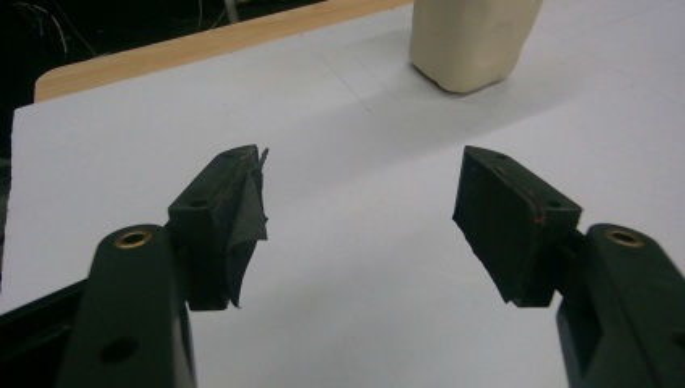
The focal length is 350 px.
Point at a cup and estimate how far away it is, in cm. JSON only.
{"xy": [472, 41], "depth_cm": 26.9}
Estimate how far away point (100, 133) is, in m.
0.29
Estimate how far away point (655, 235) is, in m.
0.23
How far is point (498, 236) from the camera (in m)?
0.09
